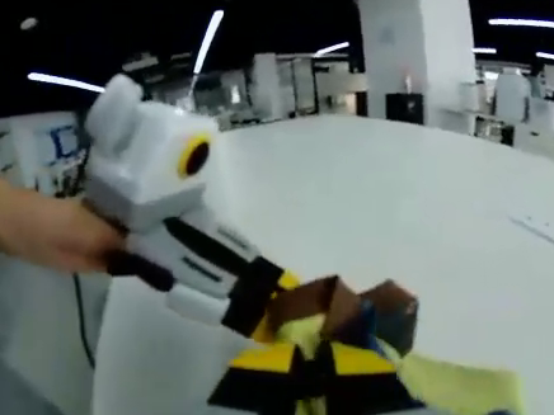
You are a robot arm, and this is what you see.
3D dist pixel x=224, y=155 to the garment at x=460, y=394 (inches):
35.9
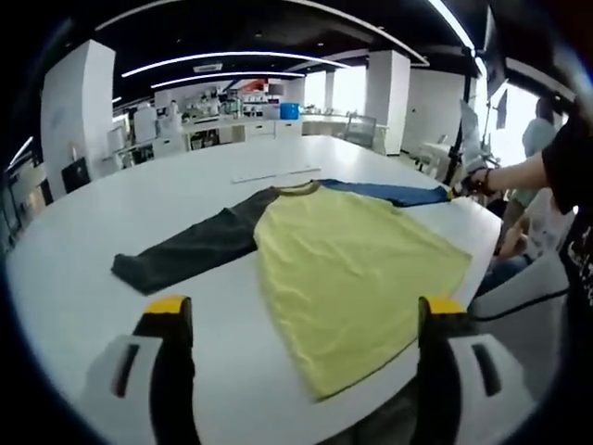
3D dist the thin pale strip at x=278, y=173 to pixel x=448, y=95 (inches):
211.6
